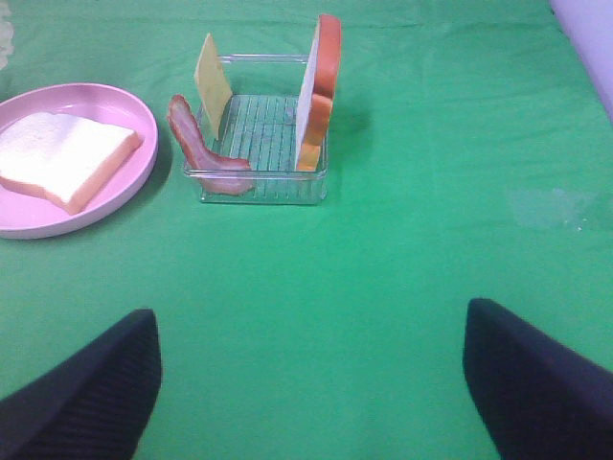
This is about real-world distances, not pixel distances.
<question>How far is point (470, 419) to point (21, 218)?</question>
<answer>41.7cm</answer>
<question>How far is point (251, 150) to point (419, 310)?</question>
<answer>24.2cm</answer>
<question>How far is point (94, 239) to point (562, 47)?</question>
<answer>60.9cm</answer>
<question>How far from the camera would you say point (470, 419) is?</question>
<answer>33.5cm</answer>
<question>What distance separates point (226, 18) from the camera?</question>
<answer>68.3cm</answer>
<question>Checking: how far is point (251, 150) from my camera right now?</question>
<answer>51.1cm</answer>
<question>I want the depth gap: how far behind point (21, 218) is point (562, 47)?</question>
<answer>18.3cm</answer>
